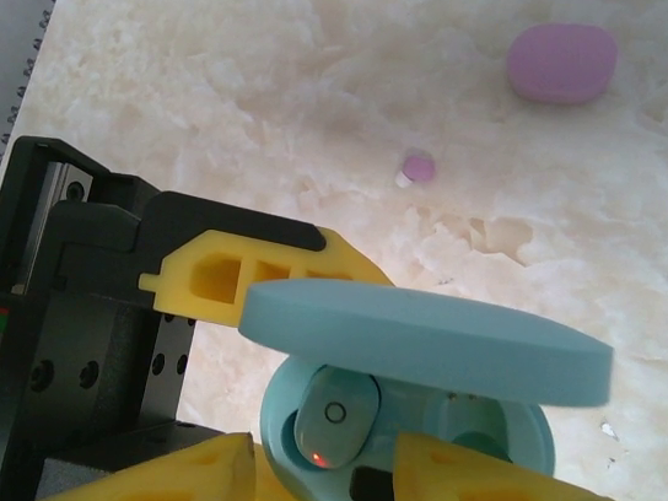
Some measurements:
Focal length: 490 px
### If a crop mistakenly cut the closed pink case at (x=561, y=62) out of the photo, which half was removed, left or right?
Right

### Which way should the closed pink case at (x=561, y=62) be pushed to move it toward the nearest side edge of the photo, right or left?
Right

### Quick one, camera's view: which side of the pink earbud at (x=418, y=167) is closer to the gripper, left or right?
Left

